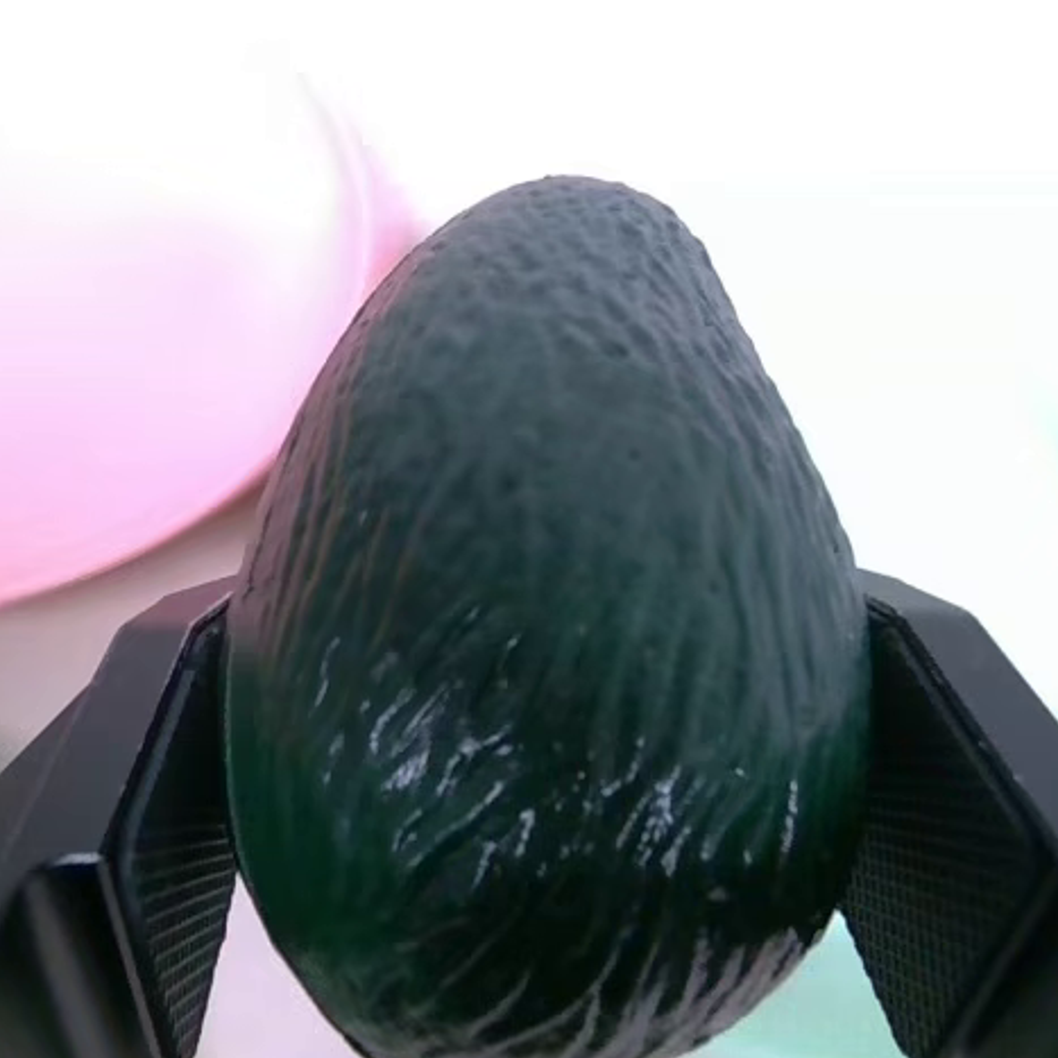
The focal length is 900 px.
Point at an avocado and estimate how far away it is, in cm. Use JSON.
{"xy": [549, 678], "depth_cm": 5.8}
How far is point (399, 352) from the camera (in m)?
0.071
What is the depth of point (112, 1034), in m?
0.062
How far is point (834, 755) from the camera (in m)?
0.065
